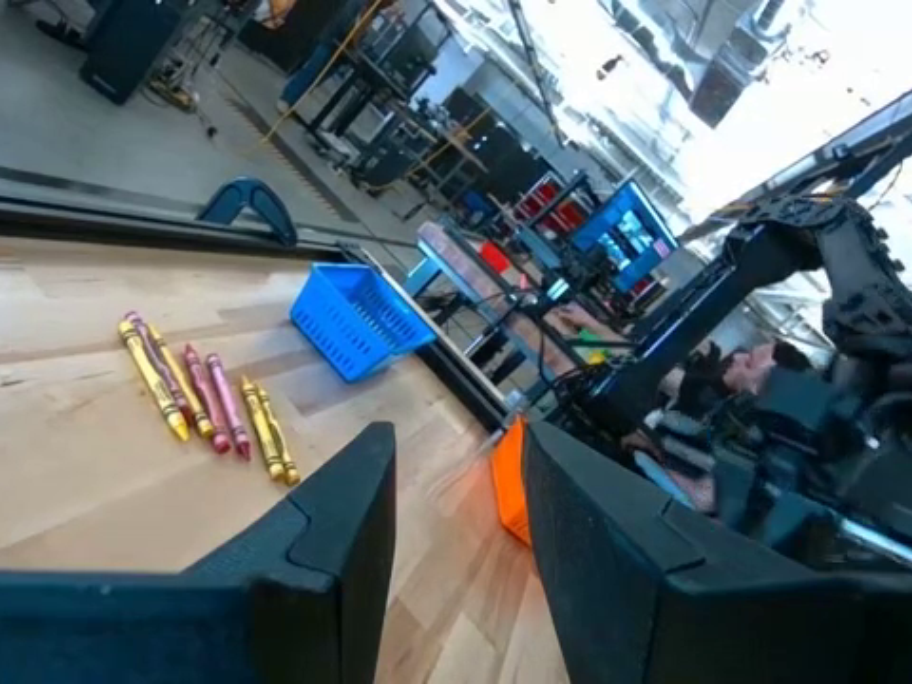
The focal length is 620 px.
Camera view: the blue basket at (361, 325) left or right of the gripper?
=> My answer: left.
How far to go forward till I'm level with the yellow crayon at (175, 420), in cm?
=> About 21.9 centimetres, forward only.
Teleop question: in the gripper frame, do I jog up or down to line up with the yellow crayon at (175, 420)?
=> You'd move down.
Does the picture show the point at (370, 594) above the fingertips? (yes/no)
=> No.
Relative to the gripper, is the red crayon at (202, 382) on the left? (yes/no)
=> Yes
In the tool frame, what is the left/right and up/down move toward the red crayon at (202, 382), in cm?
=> In gripper coordinates, pointing the fingers straight at the red crayon at (202, 382) calls for a shift of 14.5 centimetres to the left and 10.1 centimetres down.
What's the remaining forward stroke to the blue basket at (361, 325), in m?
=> About 0.426 metres along the axis.
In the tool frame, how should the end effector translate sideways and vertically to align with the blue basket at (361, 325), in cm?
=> Move the gripper 5.5 centimetres to the left and 11.4 centimetres down.
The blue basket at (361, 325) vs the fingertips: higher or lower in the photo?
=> In the photo, the blue basket at (361, 325) appears higher than the fingertips.
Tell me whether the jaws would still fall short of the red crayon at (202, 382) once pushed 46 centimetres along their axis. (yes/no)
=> No
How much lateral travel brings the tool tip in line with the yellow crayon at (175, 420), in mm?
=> About 145 millimetres to the left.
